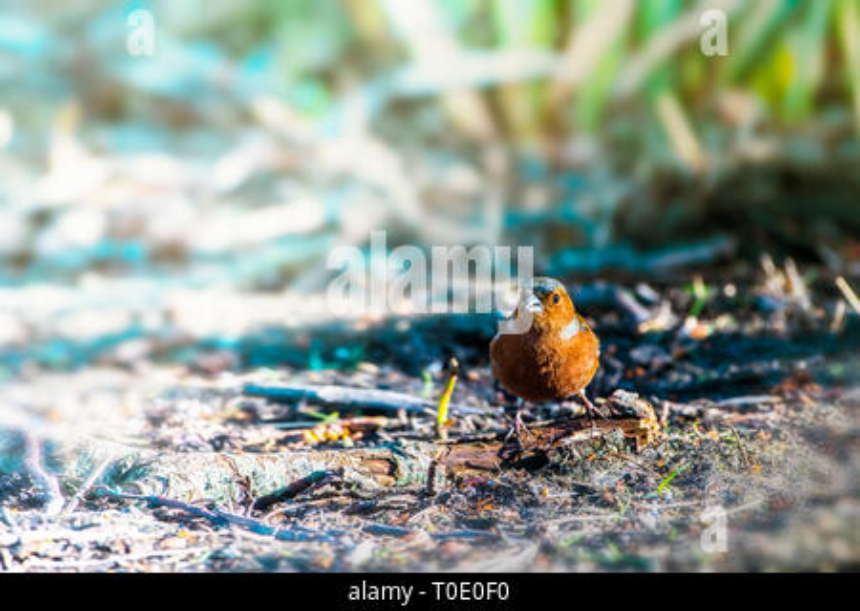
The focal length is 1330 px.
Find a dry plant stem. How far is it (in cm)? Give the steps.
Pixel: (222, 518)
Edges: (96, 489), (333, 537)
Span in the image = √((333 − 96)² + (537 − 489)²) = 242 px
Physical span ≈ 13.0 cm
Depth = focal length × physical span ÷ span in the image = 1330 × 13.0 ÷ 242 = 71.4 cm
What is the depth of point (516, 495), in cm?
71.6
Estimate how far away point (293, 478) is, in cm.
73.5
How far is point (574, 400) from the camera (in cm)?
75.7
